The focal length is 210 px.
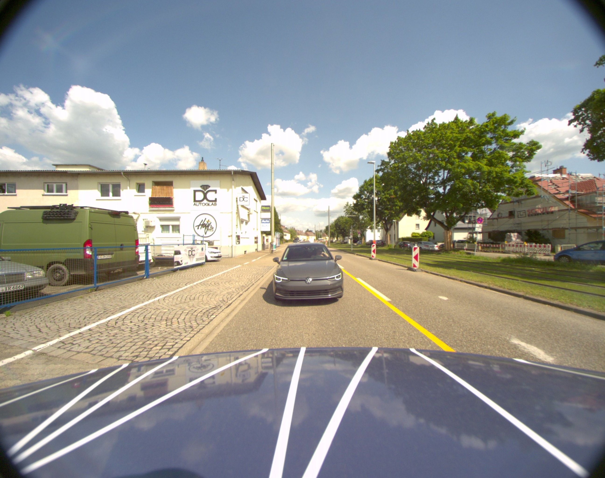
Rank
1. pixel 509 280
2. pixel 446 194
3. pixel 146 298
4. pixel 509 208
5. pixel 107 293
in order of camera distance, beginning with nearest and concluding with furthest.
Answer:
pixel 146 298 < pixel 107 293 < pixel 509 280 < pixel 446 194 < pixel 509 208

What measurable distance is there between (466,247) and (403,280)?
2970 centimetres

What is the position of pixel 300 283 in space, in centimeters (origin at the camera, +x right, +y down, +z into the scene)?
(-8, 96, 483)

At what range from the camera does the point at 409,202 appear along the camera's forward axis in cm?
2475

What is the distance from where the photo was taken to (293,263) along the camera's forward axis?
7.18m

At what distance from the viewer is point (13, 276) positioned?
434 centimetres

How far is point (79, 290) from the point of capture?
6.85 m

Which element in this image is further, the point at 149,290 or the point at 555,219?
the point at 555,219

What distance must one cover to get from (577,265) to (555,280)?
4166 mm

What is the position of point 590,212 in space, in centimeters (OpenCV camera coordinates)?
(3035, -311, 2249)

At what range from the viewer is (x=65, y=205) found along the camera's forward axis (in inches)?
706

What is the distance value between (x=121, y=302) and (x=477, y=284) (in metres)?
11.0

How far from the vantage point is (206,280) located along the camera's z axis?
8545mm

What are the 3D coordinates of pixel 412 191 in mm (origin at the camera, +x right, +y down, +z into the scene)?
(12039, -5478, 23623)

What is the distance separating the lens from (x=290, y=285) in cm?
479

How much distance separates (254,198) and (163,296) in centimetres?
1941

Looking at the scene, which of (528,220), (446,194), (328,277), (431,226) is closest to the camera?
(328,277)

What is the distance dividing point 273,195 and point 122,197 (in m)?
13.3

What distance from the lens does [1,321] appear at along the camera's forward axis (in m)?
4.10

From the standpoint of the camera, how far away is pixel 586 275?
963cm

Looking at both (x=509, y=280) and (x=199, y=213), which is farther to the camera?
(x=199, y=213)

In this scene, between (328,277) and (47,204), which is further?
(47,204)

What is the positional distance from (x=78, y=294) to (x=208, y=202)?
13203 millimetres
